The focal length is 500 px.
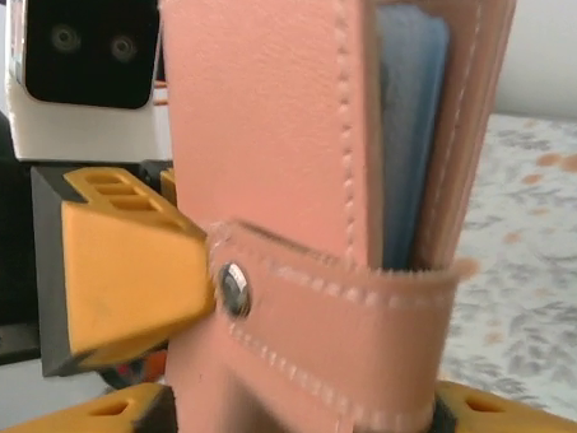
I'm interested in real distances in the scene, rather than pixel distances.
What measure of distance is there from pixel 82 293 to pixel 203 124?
1.92 inches

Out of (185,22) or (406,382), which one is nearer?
(406,382)

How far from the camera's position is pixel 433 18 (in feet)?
0.21

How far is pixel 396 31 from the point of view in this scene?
0.06 meters

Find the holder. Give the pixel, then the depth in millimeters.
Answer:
[266, 124], 81 millimeters

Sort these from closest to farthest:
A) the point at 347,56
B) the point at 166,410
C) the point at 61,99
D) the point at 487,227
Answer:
the point at 347,56, the point at 166,410, the point at 61,99, the point at 487,227

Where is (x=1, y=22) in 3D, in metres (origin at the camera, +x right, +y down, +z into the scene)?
(-0.342, -0.232, 0.600)

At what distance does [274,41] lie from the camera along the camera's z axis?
0.07 m

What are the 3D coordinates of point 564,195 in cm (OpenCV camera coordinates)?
(31.8, -2.4, 57.3)

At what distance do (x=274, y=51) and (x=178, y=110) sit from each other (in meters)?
0.04

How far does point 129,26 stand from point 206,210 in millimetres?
91

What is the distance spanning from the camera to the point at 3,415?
27.90 inches

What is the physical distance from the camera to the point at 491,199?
0.64m

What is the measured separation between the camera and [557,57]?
714 mm

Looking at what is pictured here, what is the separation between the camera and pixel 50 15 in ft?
0.50

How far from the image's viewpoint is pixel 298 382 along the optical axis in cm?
7.7

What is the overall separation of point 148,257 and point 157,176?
0.06 metres

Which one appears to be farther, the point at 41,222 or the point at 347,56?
the point at 41,222
